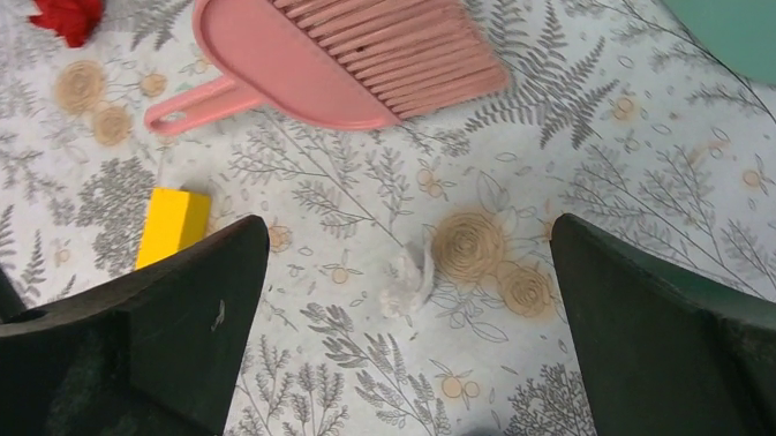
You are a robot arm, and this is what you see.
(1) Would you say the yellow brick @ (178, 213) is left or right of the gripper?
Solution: left
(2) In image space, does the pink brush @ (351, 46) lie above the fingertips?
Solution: yep
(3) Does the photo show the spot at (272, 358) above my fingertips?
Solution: nope
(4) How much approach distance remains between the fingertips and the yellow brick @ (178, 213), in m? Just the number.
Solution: 0.083
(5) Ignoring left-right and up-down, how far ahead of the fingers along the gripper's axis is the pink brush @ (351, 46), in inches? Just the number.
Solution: 3.6
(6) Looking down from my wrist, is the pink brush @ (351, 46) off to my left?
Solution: yep
